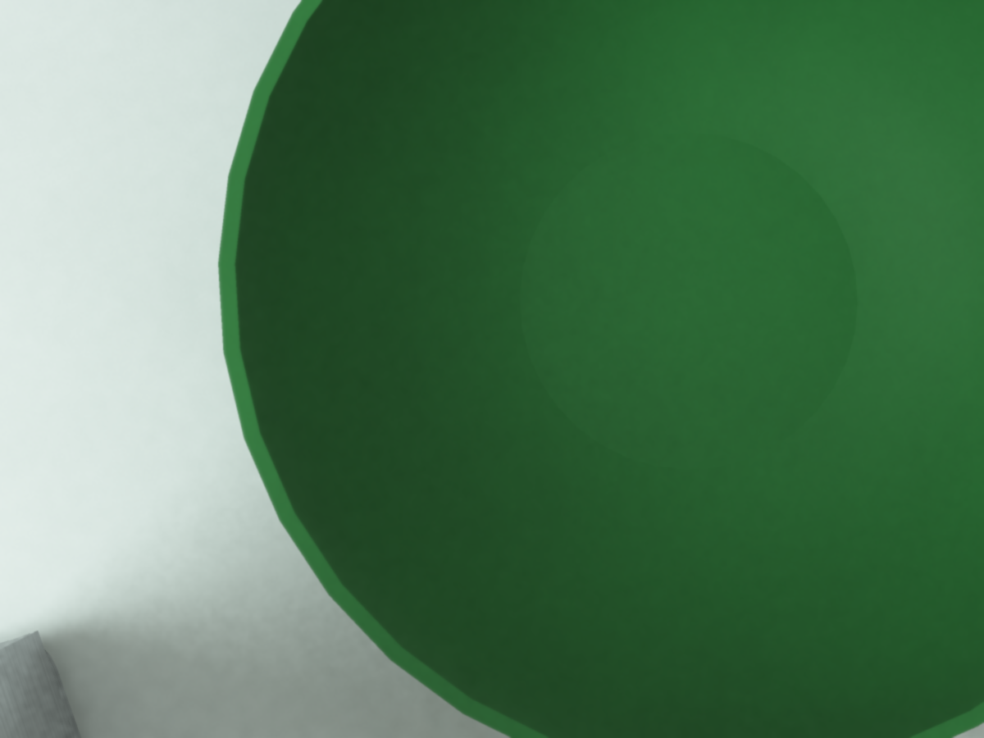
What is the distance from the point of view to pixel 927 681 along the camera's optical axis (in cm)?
30.8

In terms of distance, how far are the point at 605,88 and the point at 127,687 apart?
0.543 ft

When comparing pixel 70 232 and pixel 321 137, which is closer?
pixel 321 137

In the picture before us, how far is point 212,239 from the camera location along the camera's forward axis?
0.361 meters

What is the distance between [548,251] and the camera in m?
0.356

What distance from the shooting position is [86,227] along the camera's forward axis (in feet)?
1.185

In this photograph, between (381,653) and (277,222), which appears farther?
(381,653)

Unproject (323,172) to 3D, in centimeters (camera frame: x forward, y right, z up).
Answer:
(32.4, -3.3, 3.9)

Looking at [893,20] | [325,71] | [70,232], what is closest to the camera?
[325,71]

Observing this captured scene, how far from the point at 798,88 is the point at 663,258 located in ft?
0.152

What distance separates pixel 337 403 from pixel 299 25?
0.075 metres

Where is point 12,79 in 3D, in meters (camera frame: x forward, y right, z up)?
(0.362, -0.105, 0.063)

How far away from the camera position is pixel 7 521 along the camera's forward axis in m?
0.359

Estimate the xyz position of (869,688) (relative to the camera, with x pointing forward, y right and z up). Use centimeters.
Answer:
(31.3, 7.1, -6.0)

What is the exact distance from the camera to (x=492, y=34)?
0.339 m

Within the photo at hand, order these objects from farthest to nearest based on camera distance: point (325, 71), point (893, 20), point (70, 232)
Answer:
point (70, 232) → point (893, 20) → point (325, 71)

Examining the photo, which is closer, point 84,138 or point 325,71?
point 325,71

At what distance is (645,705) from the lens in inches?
12.42

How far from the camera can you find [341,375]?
12.99 inches

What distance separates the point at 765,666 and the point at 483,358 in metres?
0.087

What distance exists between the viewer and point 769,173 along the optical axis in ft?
1.169

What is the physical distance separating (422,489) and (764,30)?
12.0cm

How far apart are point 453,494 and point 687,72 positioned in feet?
0.339
